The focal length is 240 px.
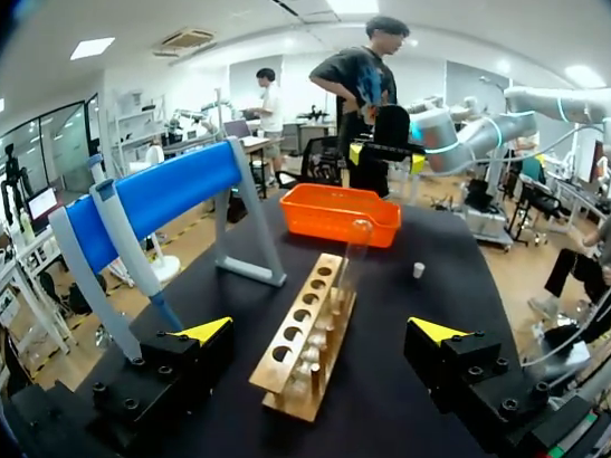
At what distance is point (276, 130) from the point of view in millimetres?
2821

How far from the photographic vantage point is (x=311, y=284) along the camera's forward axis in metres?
0.329

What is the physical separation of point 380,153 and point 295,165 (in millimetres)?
3545

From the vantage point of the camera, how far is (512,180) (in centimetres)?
283.7

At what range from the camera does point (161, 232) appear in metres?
2.228

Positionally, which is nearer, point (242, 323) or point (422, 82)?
point (242, 323)

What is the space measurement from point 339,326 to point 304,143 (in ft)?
13.454

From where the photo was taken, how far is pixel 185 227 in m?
2.323

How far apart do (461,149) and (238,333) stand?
25.30 inches

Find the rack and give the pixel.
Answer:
(308, 336)

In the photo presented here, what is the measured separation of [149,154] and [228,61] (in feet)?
16.448

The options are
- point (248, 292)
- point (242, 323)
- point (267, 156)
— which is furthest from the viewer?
point (267, 156)

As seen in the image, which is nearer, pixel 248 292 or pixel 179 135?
pixel 248 292

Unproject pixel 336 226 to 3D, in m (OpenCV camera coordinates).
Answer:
(0.073, -0.007, 0.555)

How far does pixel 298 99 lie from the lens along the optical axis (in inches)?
193.13

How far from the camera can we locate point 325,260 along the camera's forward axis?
0.374m

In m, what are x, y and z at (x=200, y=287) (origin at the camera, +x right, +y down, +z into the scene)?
(-0.214, 0.117, 0.437)

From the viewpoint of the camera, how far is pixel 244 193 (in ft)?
1.224
